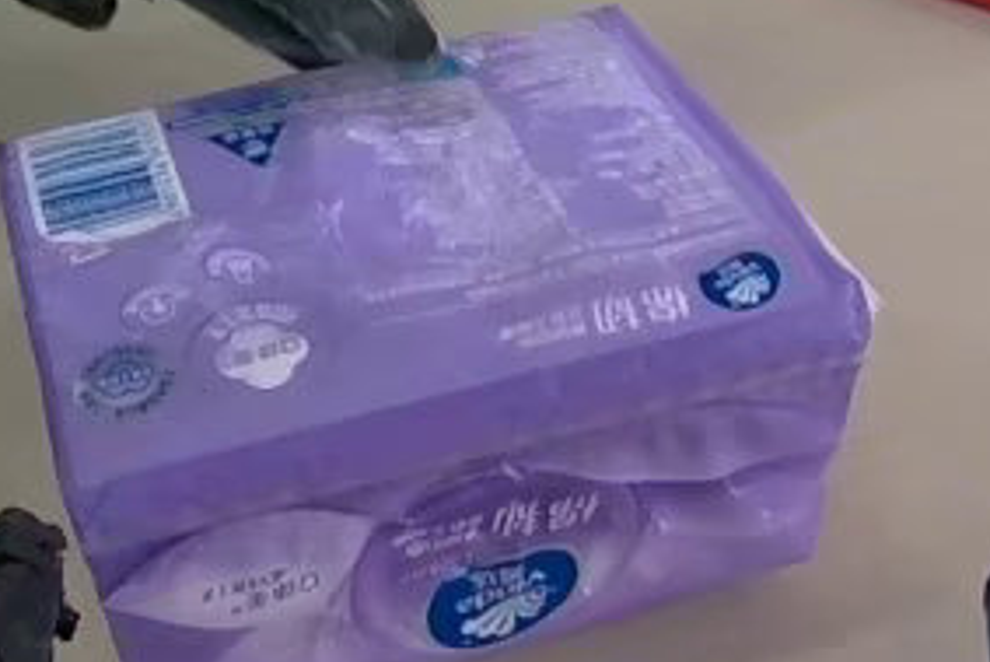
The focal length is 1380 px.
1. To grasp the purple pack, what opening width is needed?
0.118 m
